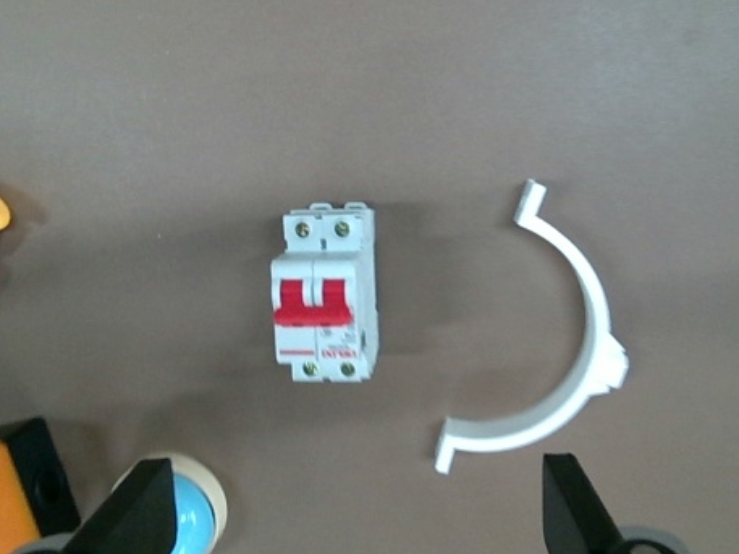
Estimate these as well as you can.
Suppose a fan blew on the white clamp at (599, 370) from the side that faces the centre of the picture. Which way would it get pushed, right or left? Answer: right
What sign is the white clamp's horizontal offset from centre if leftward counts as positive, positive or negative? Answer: negative
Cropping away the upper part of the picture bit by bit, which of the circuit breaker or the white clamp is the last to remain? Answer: the white clamp
